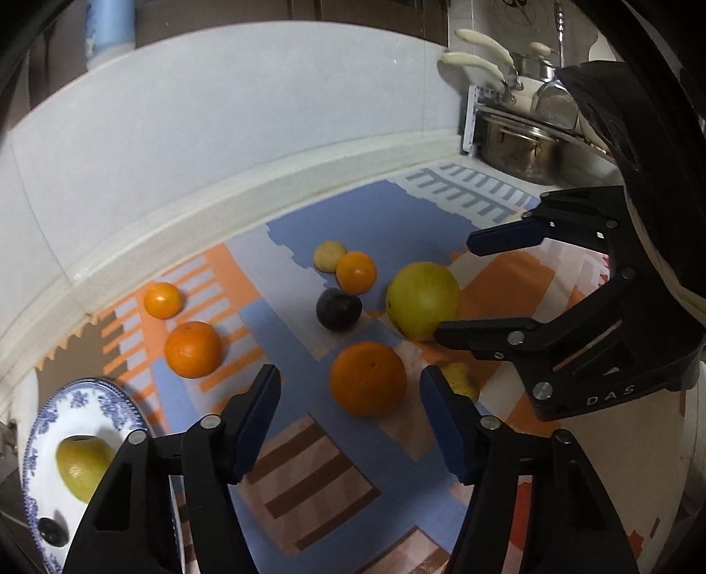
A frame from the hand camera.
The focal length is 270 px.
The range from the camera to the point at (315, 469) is 122 millimetres.
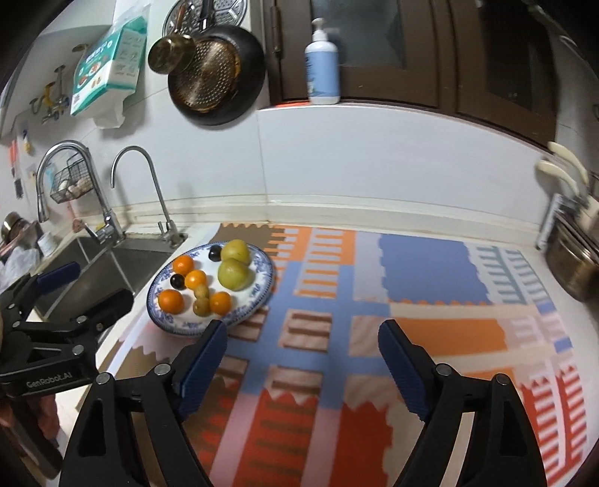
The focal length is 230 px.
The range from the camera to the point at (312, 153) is 414 millimetres.
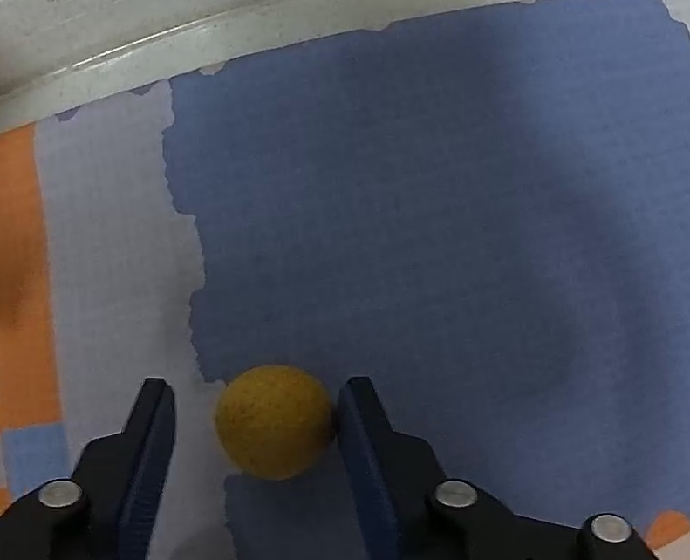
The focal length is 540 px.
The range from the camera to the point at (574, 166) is 151 millimetres.
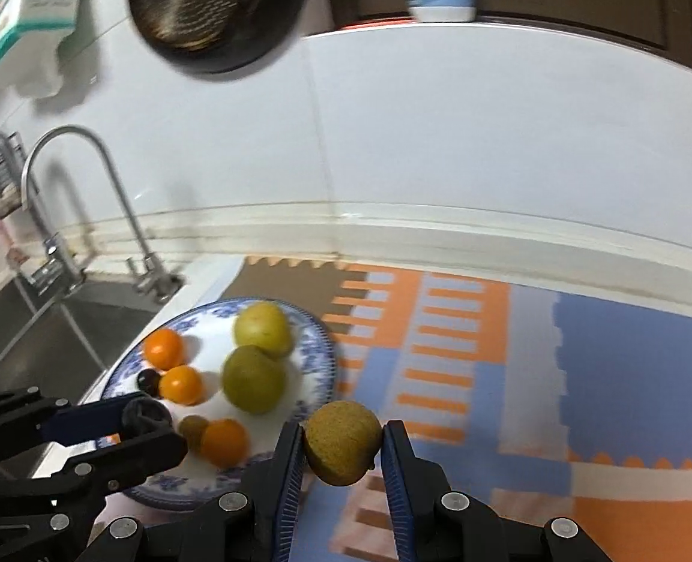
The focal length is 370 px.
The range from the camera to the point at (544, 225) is 330 millimetres.
